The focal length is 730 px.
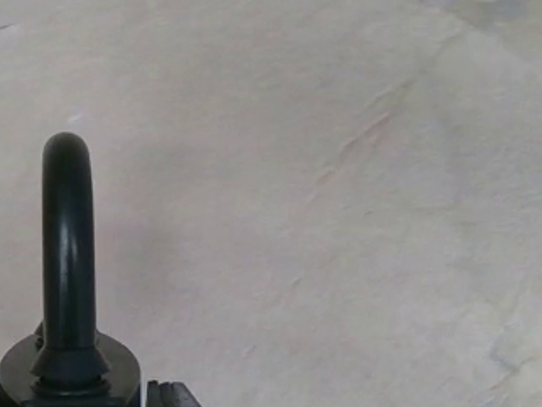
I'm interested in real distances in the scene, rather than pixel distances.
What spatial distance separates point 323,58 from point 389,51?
1.9cm

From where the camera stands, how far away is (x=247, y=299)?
20.8 cm

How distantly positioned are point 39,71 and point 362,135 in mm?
90

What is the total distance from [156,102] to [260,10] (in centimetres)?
3.6

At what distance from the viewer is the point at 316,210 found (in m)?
0.211

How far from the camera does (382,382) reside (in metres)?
0.224

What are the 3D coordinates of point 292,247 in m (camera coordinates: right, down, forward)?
(0.005, 0.013, 0.211)

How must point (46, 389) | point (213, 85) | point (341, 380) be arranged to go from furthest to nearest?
1. point (341, 380)
2. point (213, 85)
3. point (46, 389)

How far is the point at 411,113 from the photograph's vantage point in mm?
217

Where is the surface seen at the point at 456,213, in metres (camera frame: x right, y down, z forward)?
(0.052, 0.004, 0.225)

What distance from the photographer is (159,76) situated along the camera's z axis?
19.4 centimetres

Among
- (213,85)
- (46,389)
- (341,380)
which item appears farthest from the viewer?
(341,380)

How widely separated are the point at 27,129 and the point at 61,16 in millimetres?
30

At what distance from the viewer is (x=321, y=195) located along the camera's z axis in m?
0.211

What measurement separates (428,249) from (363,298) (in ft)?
0.076

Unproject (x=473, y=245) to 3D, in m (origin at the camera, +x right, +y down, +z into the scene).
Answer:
(0.057, 0.013, 0.227)

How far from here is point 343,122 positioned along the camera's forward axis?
0.692ft

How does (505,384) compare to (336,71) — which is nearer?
(336,71)

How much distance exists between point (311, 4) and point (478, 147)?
64 mm

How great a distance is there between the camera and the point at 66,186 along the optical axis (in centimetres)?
11.7

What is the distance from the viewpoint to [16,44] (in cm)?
18.1

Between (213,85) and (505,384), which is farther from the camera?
(505,384)

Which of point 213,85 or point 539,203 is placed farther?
point 539,203
